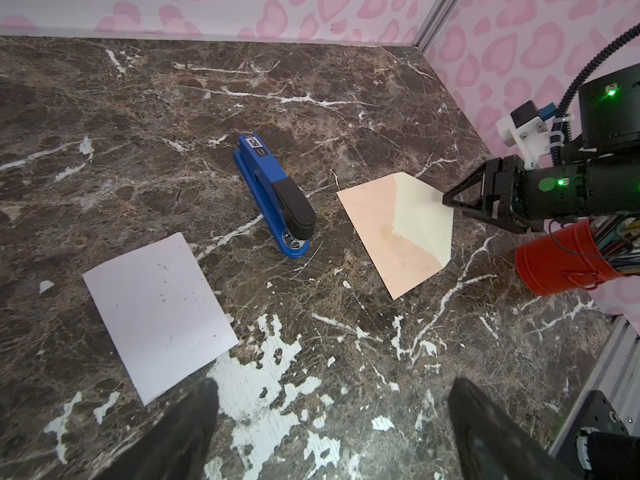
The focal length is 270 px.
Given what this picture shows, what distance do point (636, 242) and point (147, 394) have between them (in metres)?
0.556

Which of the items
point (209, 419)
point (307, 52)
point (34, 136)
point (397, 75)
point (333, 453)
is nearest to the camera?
point (209, 419)

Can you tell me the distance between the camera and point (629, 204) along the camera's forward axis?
0.236 metres

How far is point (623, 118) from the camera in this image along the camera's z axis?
0.219 meters

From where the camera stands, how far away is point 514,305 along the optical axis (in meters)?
0.419

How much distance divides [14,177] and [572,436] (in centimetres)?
71.0

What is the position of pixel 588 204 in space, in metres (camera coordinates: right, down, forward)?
(0.272, -0.033, 0.258)

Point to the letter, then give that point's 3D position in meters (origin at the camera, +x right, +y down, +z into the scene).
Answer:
(158, 307), at (-0.148, 0.058, 0.256)

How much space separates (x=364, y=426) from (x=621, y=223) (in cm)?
39.8

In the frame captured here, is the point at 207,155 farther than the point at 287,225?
Yes

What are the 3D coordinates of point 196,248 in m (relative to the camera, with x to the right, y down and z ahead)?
(-0.132, 0.009, 0.296)

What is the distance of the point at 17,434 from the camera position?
0.205 meters

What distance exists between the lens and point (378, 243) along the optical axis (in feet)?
1.233

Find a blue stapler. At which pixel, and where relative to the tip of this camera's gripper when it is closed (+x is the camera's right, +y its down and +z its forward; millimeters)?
(279, 199), offset (-47, -91, 198)

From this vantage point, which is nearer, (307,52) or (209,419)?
(209,419)

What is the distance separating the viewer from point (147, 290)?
25.9 centimetres

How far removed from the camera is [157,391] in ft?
0.775

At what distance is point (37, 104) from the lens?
301 millimetres

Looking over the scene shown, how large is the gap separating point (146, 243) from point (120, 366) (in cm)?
10.8
